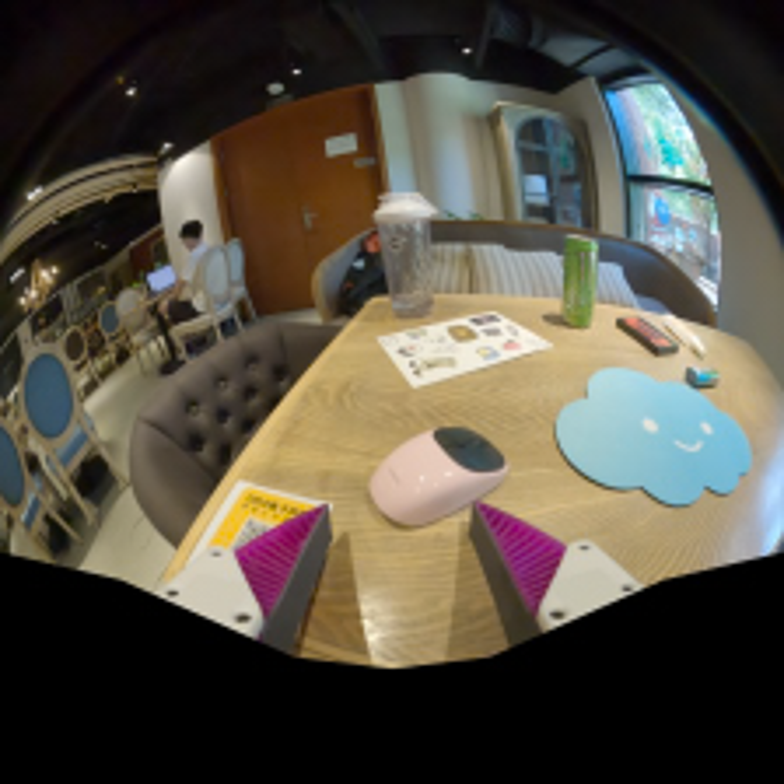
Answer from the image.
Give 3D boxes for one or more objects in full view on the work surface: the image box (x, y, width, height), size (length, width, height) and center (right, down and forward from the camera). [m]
1. pink computer mouse: [371, 427, 137, 98]; [0.093, 0.058, 0.032]; [0.034, 0.062, 0.214] m

